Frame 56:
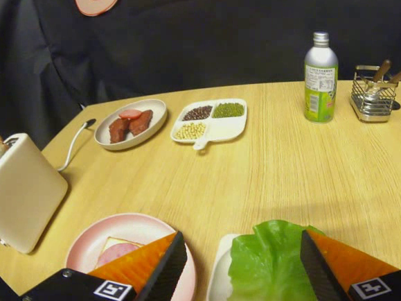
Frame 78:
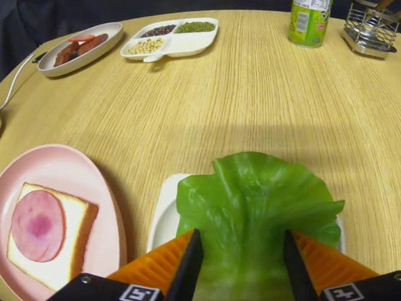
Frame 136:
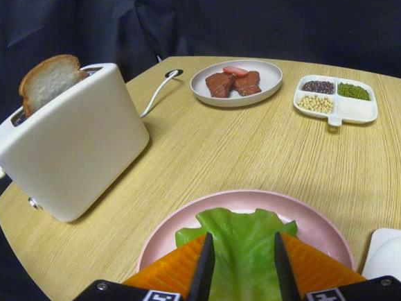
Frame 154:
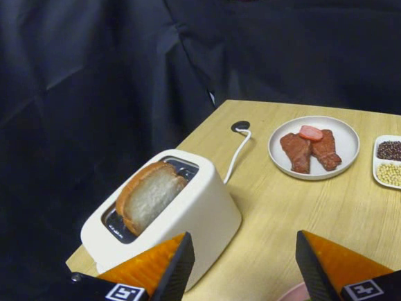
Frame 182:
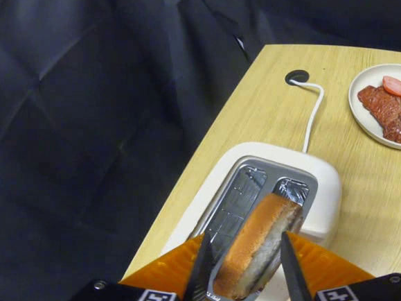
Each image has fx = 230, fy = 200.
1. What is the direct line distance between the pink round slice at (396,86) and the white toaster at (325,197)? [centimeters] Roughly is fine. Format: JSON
{"answer_cm": 32}
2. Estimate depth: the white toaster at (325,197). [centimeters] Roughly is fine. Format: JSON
{"answer_cm": 15}
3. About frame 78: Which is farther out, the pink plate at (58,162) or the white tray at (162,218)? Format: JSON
{"answer": "pink plate"}
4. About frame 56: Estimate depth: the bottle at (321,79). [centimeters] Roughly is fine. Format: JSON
{"answer_cm": 33}
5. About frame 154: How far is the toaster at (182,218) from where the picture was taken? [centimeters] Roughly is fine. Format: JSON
{"answer_cm": 25}
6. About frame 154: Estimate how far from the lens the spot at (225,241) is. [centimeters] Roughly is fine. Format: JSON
{"answer_cm": 35}
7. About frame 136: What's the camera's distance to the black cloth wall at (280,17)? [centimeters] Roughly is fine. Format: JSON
{"answer_cm": 57}
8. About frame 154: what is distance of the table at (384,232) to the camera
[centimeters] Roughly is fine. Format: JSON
{"answer_cm": 25}
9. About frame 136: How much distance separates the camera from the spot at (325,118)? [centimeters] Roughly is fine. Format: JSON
{"answer_cm": 34}
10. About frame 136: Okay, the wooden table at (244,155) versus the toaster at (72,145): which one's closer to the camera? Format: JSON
{"answer": "toaster"}
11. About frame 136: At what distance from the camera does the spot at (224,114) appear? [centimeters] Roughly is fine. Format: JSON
{"answer_cm": 42}
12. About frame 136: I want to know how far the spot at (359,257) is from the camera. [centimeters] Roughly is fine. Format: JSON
{"answer_cm": 17}
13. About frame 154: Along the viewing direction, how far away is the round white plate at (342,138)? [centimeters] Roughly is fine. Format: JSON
{"answer_cm": 45}
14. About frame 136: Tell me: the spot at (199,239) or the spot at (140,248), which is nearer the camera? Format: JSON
{"answer": "spot at (199,239)"}
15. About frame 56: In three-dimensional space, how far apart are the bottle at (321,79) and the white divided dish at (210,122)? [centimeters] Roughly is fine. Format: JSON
{"answer_cm": 24}
